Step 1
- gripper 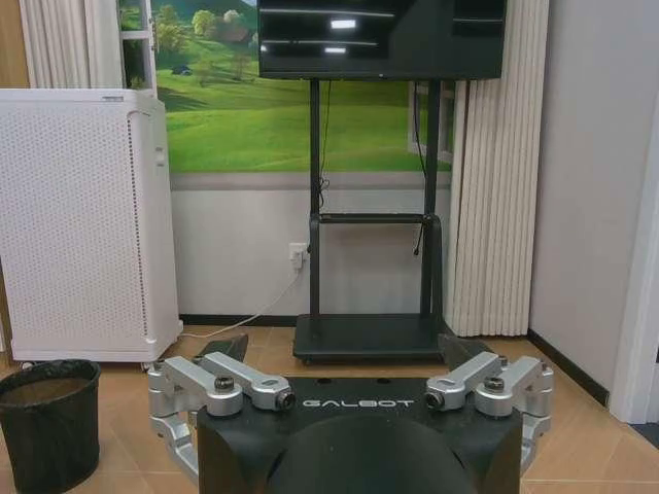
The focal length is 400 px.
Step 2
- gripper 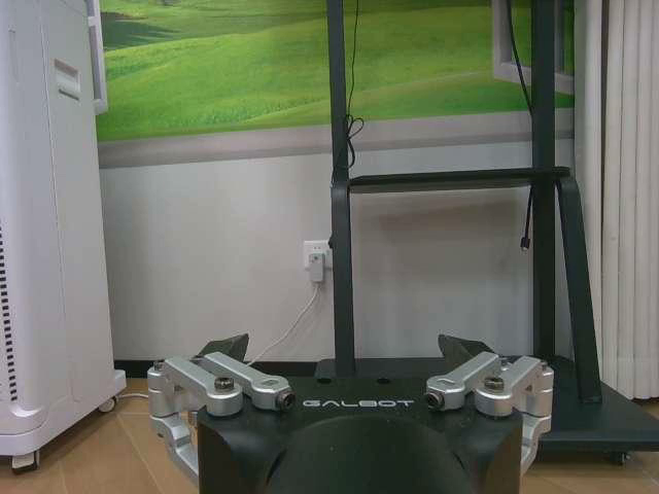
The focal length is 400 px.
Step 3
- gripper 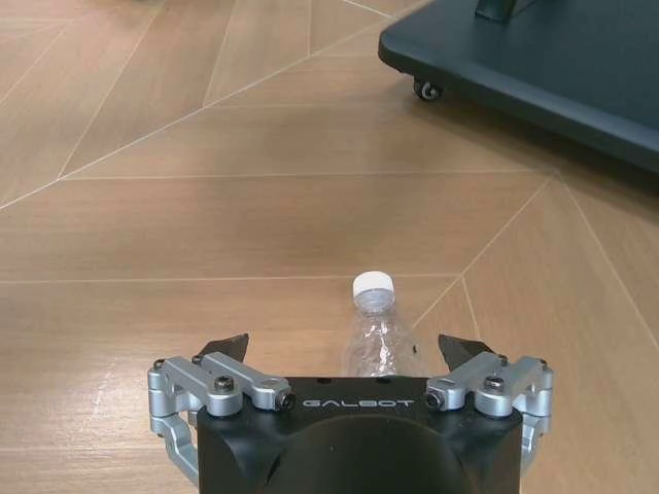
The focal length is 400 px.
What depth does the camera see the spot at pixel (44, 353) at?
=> approx. 0.33 metres
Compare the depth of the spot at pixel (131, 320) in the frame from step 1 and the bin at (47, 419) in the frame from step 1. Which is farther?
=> the spot at pixel (131, 320) in the frame from step 1
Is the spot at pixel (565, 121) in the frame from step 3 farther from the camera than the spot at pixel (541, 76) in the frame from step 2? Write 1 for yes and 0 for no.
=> 0
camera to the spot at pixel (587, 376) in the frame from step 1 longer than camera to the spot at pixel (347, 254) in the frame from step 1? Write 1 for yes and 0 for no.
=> 0
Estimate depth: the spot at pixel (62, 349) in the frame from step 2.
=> approx. 0.88 metres
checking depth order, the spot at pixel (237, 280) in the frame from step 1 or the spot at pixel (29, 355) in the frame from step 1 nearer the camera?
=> the spot at pixel (29, 355) in the frame from step 1
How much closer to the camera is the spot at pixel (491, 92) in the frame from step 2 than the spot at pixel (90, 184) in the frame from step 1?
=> 0.30 metres
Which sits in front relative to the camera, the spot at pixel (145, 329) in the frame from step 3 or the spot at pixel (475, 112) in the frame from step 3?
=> the spot at pixel (145, 329) in the frame from step 3
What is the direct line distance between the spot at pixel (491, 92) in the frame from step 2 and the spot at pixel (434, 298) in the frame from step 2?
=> approx. 0.61 metres
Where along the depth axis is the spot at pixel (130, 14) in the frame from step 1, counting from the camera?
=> approx. 1.79 metres
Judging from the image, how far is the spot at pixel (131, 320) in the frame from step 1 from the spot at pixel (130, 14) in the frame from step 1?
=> approx. 1.36 metres
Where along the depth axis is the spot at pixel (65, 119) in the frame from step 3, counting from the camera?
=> approx. 0.53 metres
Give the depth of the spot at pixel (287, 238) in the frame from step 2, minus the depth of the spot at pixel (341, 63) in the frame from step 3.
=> 0.61 metres
